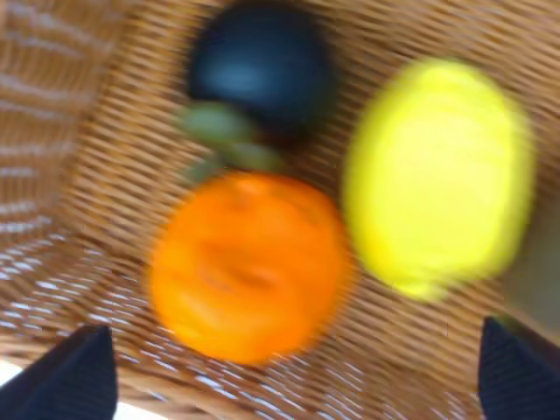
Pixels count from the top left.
the mangosteen seen at (260,72) distance from viewpoint - 0.190 metres
lateral move to align with the mangosteen seen at (260,72) - left: 0.011 metres
the mangosteen seen at (260,72) up/down from approach axis (gripper frame) - up: 0.048 metres
